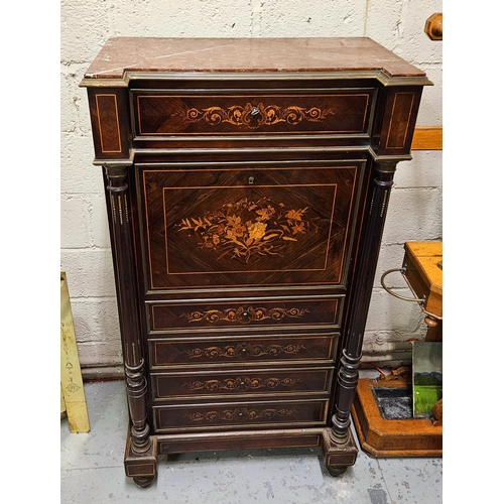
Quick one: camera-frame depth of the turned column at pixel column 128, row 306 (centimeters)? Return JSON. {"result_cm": 236}
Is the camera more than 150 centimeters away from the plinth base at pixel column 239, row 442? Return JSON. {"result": true}
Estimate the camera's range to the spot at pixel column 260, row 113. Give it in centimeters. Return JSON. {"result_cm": 216}
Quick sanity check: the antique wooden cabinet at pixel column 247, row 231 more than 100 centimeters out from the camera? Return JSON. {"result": true}
